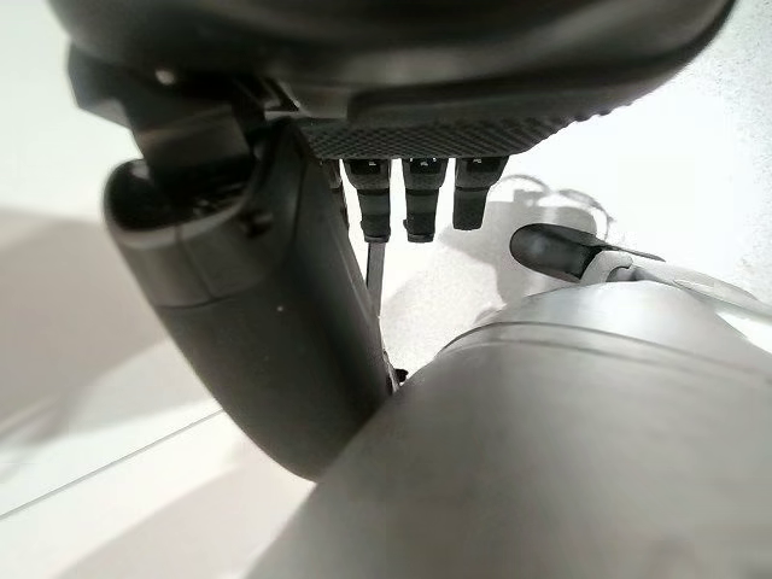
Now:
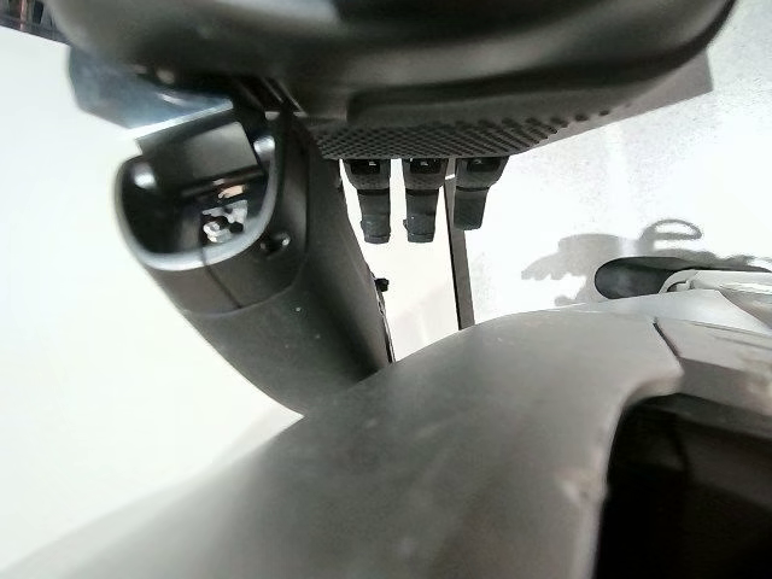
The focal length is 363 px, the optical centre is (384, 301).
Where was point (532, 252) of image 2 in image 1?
hidden
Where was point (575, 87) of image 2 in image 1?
on the gripper
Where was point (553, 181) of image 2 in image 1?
hidden
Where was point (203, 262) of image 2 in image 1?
moved
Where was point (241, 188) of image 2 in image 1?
moved
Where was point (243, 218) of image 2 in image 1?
moved
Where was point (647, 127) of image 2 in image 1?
hidden
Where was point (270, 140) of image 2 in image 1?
moved
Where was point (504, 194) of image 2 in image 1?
hidden
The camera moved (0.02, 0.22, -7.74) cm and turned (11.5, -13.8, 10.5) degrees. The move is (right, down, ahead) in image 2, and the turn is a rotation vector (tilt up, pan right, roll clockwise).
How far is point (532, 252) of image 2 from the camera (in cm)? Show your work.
Same point in image 1: hidden, so can't triangulate
Depth by eye ≈ 64.1 cm
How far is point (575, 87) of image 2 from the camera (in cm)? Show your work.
Same point in image 1: it moves with the camera, so can't triangulate
Depth by eye ≈ 5.6 cm
